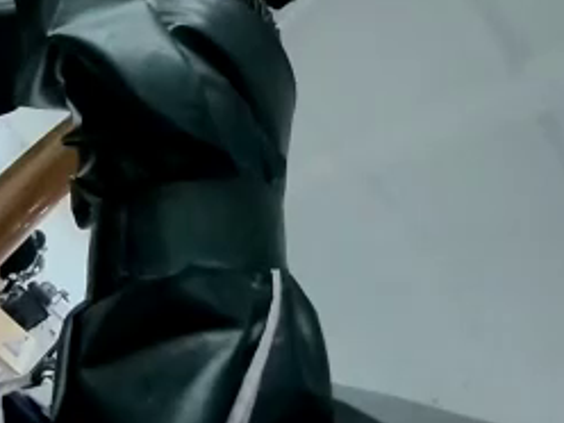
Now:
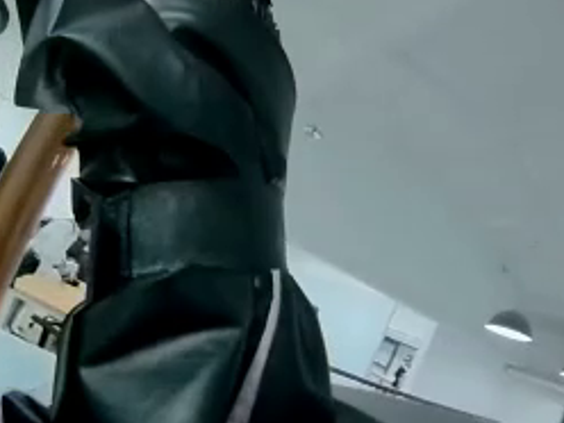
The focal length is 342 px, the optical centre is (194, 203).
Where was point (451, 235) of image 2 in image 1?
[388, 361]
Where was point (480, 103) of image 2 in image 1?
[441, 240]
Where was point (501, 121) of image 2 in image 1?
[456, 261]
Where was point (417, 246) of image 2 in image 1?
[352, 365]
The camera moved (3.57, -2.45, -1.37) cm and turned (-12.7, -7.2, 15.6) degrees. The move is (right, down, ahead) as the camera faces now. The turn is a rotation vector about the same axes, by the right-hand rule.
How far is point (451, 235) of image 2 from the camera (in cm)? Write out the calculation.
In image 1: (388, 361)
Lens distortion: too large to triangulate
Depth by eye ≈ 351.8 cm
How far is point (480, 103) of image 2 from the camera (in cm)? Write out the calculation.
In image 1: (441, 240)
Lens distortion: too large to triangulate
Depth by eye ≈ 221.1 cm
